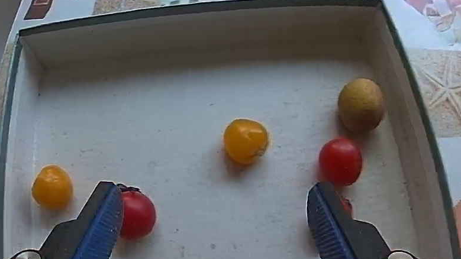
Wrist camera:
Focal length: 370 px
Someone sees this photo reflected in a mirror. Which half, left or right, should they look at to find the part of the white tray at column 130, row 99?
right
If this photo were mirrored left to right, would the part of the white tray at column 130, row 99 end up on the left half?
no
As a diptych made by cutting this image in two, which panel shows the orange at column 51, row 190, left or right?
left
Which way, left or right, should the view swing so the shot moves off the small shiny yellow cherry tomato at column 245, row 136 and onto the red tomato at column 341, row 158?
right
To move the orange at column 51, row 190 away from the middle of the image, do I slide it left or right?
left
